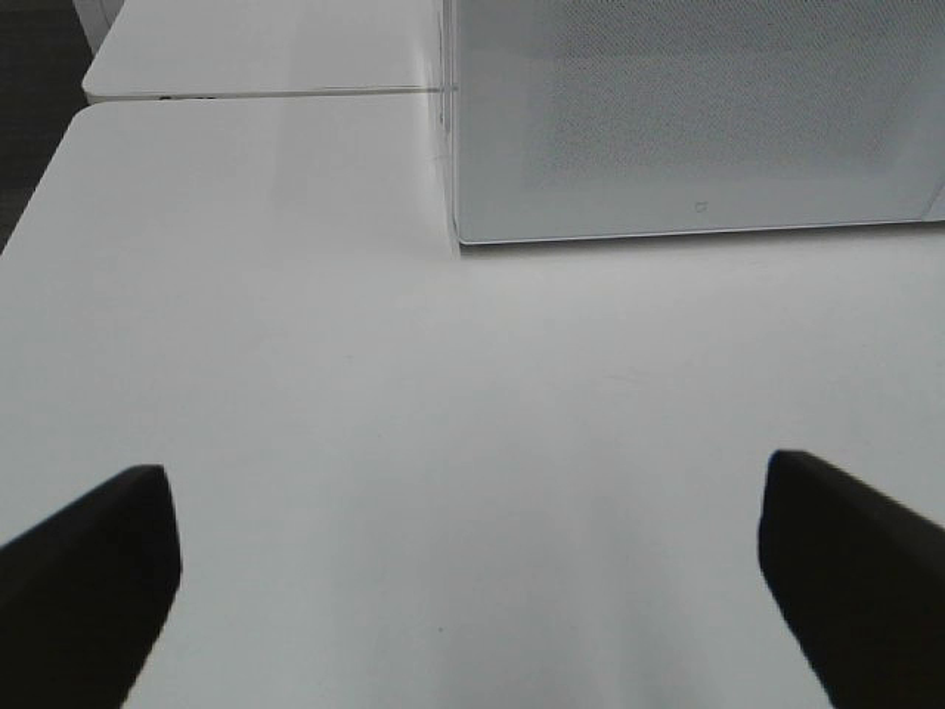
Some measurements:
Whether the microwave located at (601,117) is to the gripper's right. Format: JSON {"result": true}
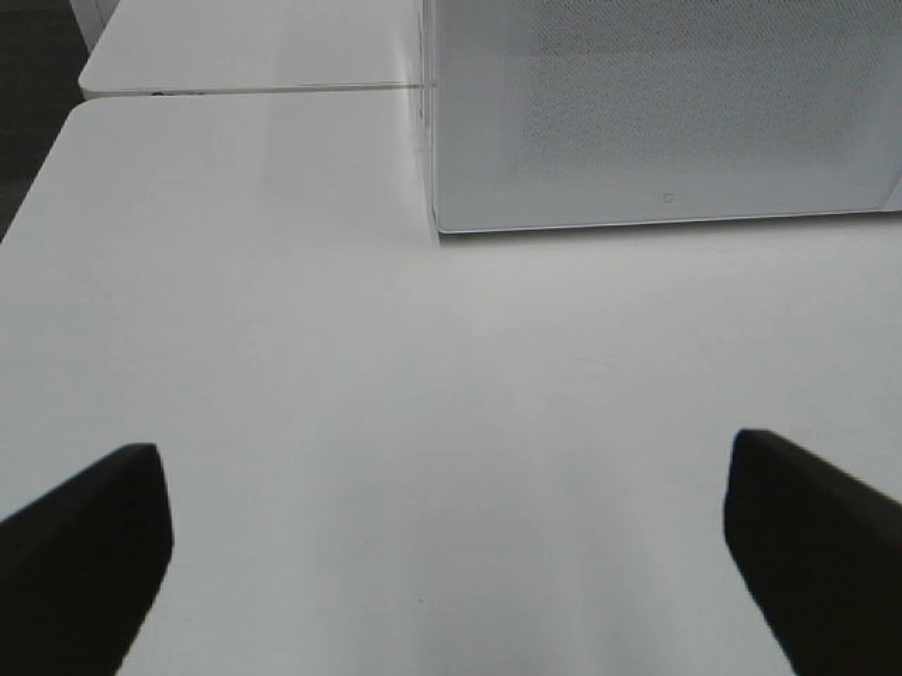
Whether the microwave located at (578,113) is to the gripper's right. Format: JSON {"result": true}
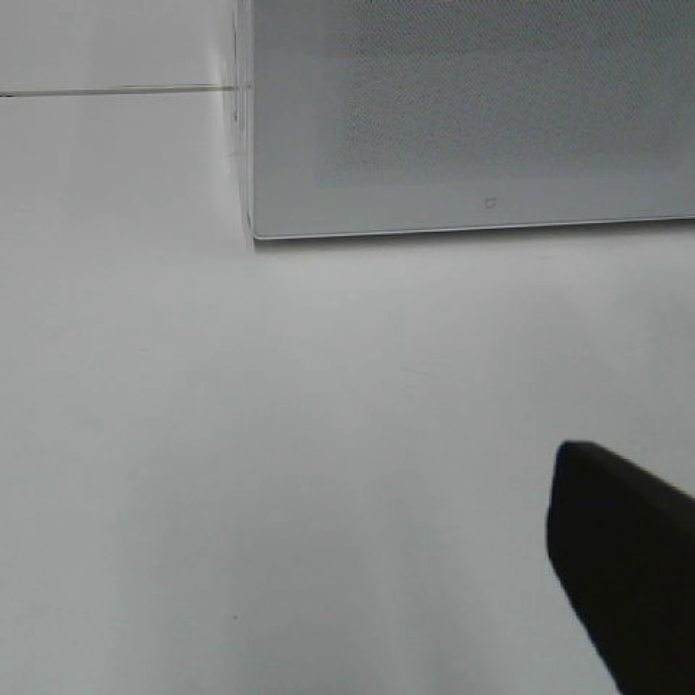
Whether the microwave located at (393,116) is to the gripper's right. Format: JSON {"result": true}
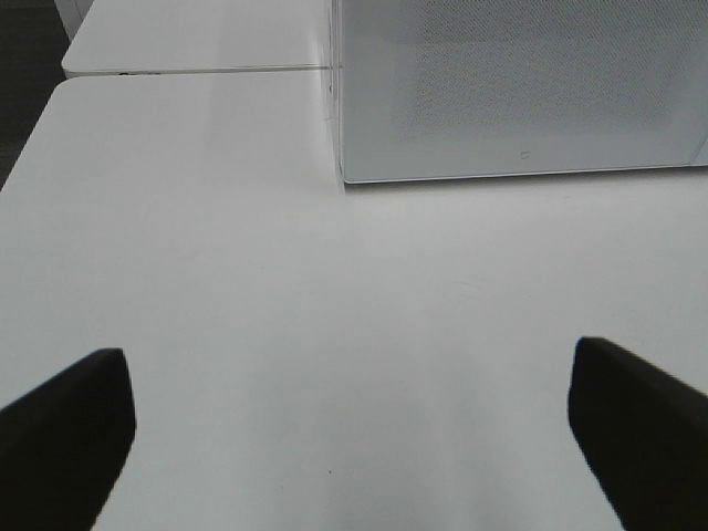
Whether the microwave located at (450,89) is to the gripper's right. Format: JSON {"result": true}
